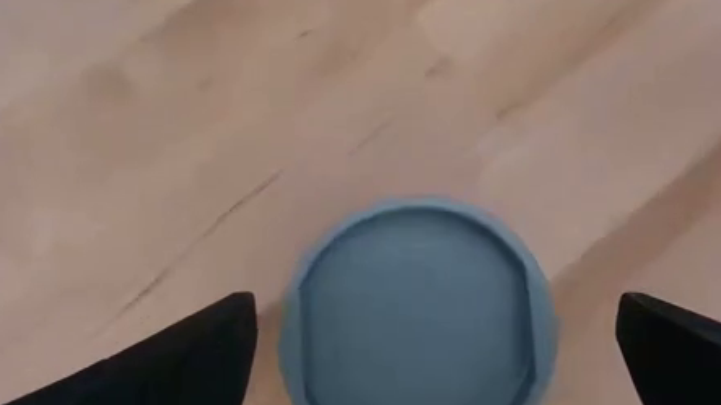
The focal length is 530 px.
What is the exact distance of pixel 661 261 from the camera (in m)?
0.148

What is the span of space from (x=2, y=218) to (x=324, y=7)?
0.366ft

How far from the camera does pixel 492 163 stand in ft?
0.507

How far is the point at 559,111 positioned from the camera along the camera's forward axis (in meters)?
0.157

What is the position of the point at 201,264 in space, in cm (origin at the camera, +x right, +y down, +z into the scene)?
(-4.5, 1.8, 15.3)

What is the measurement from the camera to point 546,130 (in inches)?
6.13

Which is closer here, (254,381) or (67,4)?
(254,381)

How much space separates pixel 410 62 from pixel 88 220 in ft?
0.341

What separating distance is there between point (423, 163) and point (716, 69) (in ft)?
0.314

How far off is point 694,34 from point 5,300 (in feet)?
0.713

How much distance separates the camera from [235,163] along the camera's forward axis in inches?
6.19

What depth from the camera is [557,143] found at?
155 millimetres

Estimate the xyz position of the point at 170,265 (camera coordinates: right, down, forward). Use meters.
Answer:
(-0.053, 0.018, 0.153)

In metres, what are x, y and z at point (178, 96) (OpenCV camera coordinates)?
(-0.053, -0.031, 0.161)

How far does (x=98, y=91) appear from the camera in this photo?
162 mm

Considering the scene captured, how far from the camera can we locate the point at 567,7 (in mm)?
163

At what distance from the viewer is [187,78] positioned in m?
0.162

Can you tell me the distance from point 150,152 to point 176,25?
0.040 metres

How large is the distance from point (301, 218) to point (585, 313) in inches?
3.35
